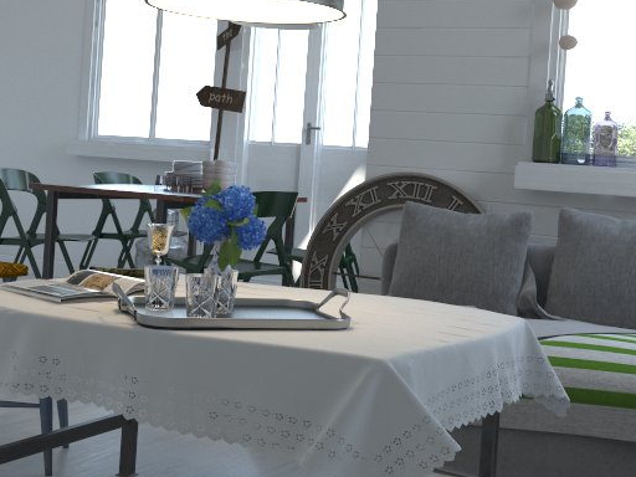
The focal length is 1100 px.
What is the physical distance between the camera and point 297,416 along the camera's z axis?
261 centimetres

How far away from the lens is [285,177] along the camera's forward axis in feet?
29.1

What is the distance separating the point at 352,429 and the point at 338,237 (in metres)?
3.43

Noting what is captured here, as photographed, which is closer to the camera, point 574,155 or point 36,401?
point 36,401

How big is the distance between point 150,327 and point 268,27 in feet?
18.6

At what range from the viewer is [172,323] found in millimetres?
2726

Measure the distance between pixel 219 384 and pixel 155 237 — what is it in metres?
0.96

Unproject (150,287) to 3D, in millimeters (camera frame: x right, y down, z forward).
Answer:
(-449, 131, 2959)

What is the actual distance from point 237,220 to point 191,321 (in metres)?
0.53

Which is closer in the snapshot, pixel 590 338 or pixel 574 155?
pixel 590 338

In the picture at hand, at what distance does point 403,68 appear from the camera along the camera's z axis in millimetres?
5827

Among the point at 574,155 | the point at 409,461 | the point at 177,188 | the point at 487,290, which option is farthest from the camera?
the point at 177,188

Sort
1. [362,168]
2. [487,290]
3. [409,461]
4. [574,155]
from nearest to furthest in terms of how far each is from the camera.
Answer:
[409,461]
[487,290]
[362,168]
[574,155]

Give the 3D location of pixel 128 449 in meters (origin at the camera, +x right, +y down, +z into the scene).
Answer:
(-0.67, 0.74, 3.91)

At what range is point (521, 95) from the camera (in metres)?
5.55

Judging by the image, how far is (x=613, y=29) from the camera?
5.41m

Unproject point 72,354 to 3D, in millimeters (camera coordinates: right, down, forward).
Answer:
(-625, 295, 2816)

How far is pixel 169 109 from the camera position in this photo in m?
9.35

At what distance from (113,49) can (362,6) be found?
240 cm

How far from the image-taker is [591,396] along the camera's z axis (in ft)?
13.1

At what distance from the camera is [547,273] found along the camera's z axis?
504 cm

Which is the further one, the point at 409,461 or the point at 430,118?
the point at 430,118

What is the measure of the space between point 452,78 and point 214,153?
347 centimetres
